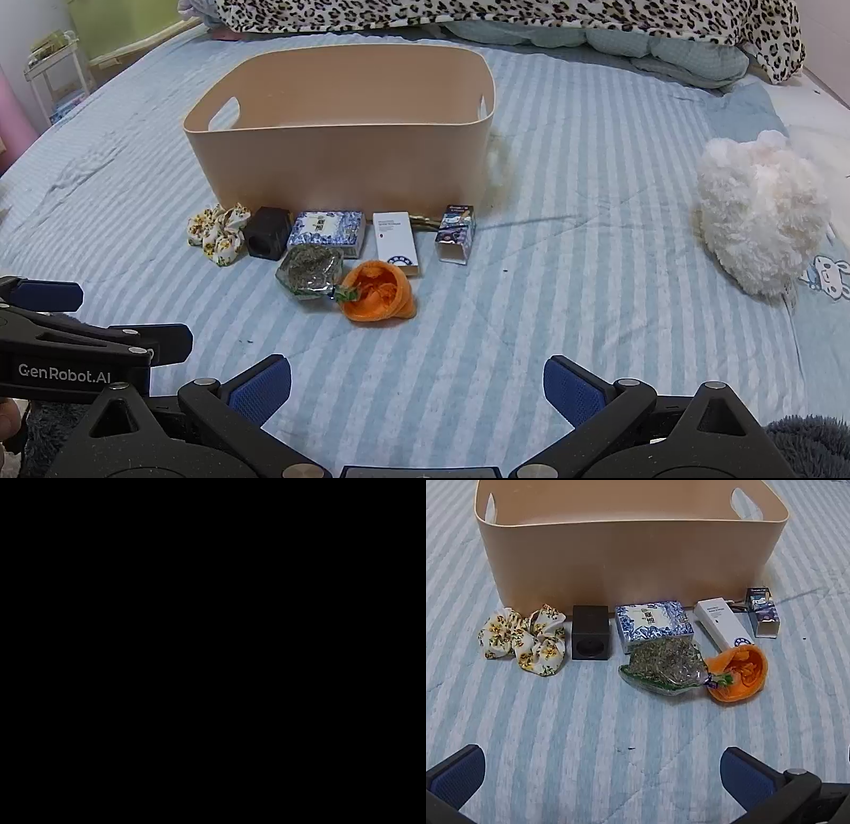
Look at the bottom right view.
The camera sees the blue patterned box at <654, 626> at a depth of 31.8 centimetres.
The point at <791, 658> and the black cube at <589, 638> are 19.5 centimetres apart.
When the small purple box at <763, 611> and the orange pouch at <740, 674> are compared by camera distance, the farther is the small purple box.
